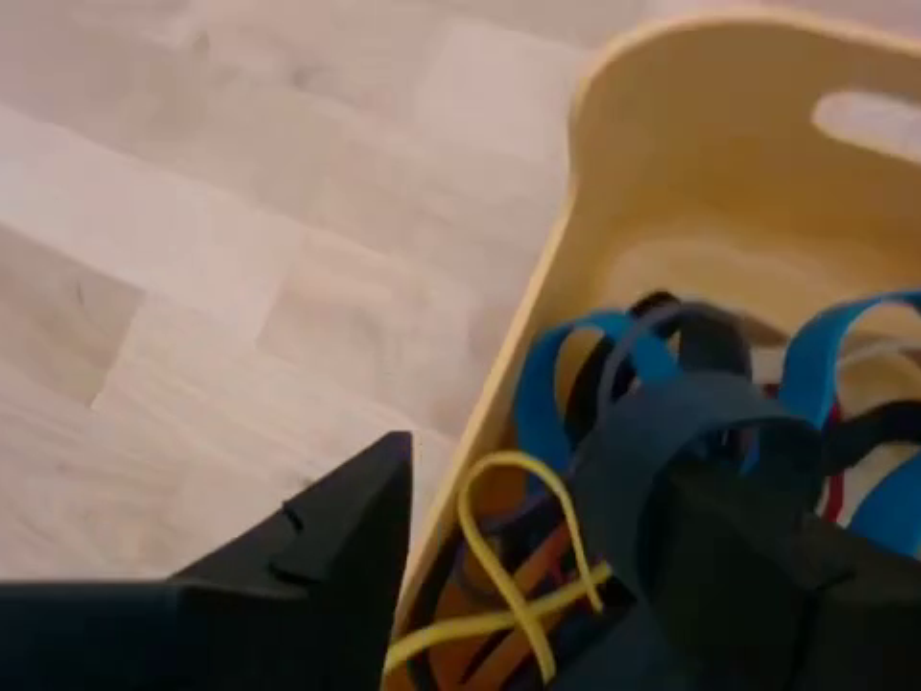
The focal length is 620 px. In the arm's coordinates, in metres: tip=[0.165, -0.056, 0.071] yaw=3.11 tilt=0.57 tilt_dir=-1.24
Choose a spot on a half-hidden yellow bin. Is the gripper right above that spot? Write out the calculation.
Half-hidden yellow bin: pixel (735, 210)
Spot straight below the gripper: (535, 454)
Gap right in the picture ≈ 0.054 m
Gap up in the picture ≈ 0.068 m
Picture right, in the arm's axes = (cos(yaw), sin(yaw)) = (cos(3.11), sin(3.11)) = (-1.000, 0.032)
Picture up, in the arm's axes = (-sin(yaw), cos(yaw)) = (-0.032, -1.000)
Move = gap right * picture right + gap up * picture up = 0.054 * (-1.000, 0.032) + 0.068 * (-0.032, -1.000) = (-0.056, -0.066) m
Goal = tip + move = (0.165, -0.056) + (-0.056, -0.066) = (0.109, -0.122) m
Length of the move = sqrt((-0.056)^2 + (-0.066)^2) = 0.087 m
Lined up (within 0.02 m)? 0.087 >= 0.02, so no
